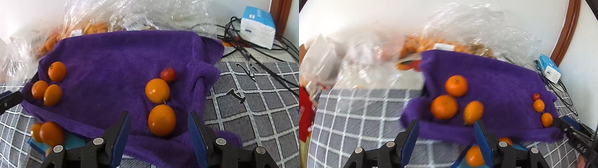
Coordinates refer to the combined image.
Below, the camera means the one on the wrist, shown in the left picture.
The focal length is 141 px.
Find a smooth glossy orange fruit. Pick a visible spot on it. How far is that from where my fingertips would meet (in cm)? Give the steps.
Where the fingertips would meet: at (160, 117), depth: about 12.9 cm
Smooth glossy orange fruit: at (157, 90), depth: about 17.3 cm
Ahead = object depth - fingertip depth = 17.3 - 12.9 = 4.4 cm
Right of the fingertips: about -0.4 cm
Down from the fingertips: about -2.2 cm
Straight-line distance = sqrt(ahead^2 + right^2 + down^2) = sqrt(4.4^2 + (-0.4)^2 + (-2.2)^2) = 4.9 cm
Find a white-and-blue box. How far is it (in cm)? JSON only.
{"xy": [258, 29], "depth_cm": 24.3}
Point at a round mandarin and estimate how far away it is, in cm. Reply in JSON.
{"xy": [161, 123], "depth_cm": 14.3}
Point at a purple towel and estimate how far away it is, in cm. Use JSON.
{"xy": [116, 60], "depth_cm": 25.8}
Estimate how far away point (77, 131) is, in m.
0.14
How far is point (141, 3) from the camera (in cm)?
30.6
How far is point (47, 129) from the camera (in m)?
0.14
